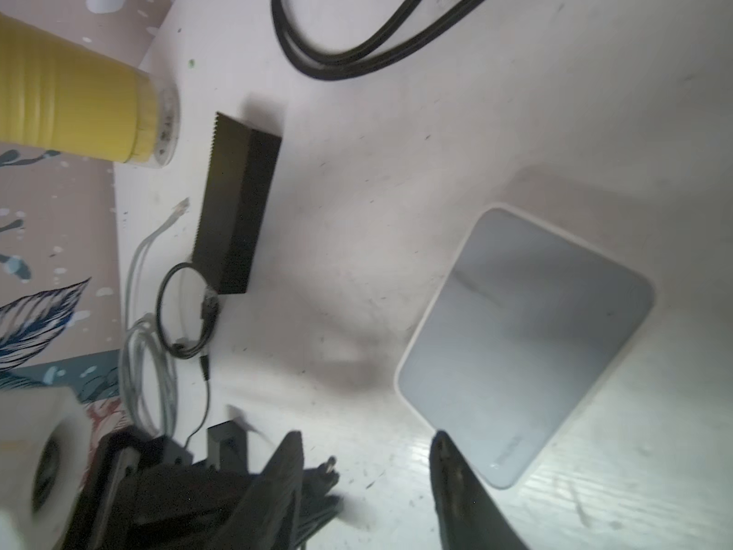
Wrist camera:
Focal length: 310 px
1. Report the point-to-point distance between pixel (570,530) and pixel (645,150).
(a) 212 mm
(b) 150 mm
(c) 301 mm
b
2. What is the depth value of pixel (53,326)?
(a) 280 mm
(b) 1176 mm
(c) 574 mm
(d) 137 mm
c
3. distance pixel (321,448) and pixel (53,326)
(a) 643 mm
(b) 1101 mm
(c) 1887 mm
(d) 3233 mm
a
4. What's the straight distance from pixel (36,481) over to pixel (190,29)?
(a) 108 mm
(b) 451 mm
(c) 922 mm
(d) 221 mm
b
